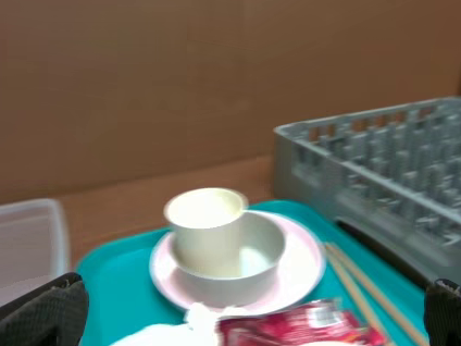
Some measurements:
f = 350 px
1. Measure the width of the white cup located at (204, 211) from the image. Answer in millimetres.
63 mm
